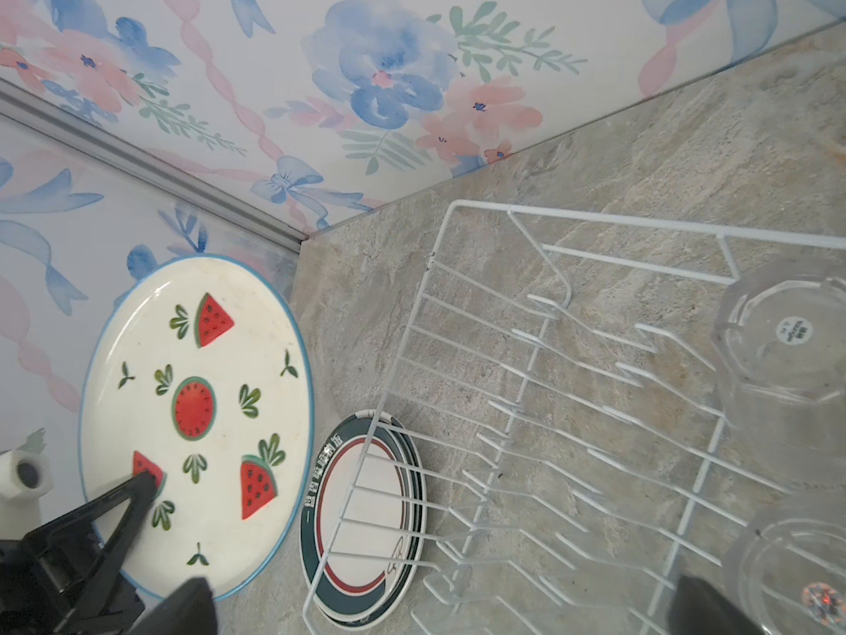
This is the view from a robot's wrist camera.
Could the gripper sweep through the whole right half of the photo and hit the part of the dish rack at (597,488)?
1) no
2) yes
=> 2
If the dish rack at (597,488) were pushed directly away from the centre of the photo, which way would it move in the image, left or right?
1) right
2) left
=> 1
